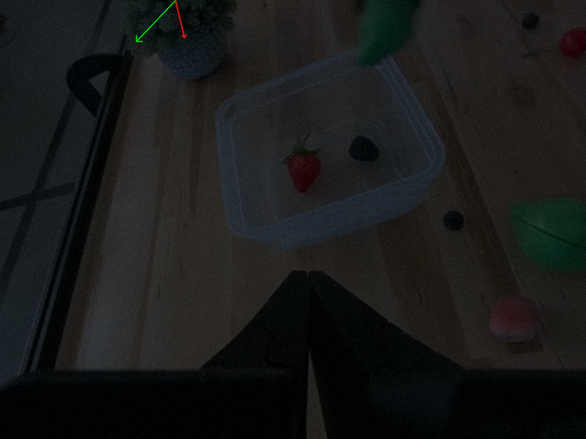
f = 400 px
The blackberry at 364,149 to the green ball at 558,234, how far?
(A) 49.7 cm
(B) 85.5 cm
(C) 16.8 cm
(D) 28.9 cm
(C) 16.8 cm
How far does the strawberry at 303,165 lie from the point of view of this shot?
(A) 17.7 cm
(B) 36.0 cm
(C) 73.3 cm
(B) 36.0 cm
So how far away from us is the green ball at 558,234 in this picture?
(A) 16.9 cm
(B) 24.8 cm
(B) 24.8 cm
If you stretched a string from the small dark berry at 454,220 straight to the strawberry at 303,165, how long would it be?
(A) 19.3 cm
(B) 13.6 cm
(B) 13.6 cm
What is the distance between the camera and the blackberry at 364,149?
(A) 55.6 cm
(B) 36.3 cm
(B) 36.3 cm
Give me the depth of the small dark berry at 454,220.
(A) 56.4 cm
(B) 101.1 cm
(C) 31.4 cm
(C) 31.4 cm
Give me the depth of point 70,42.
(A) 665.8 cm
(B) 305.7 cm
(B) 305.7 cm
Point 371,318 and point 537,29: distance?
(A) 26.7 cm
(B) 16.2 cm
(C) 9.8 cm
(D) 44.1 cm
(D) 44.1 cm
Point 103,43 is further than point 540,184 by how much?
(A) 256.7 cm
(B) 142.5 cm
(A) 256.7 cm
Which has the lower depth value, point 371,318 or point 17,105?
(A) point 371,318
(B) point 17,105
(A) point 371,318
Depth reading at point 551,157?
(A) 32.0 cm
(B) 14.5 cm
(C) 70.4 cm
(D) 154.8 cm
(A) 32.0 cm
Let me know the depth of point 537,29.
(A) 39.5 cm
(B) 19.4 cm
(A) 39.5 cm
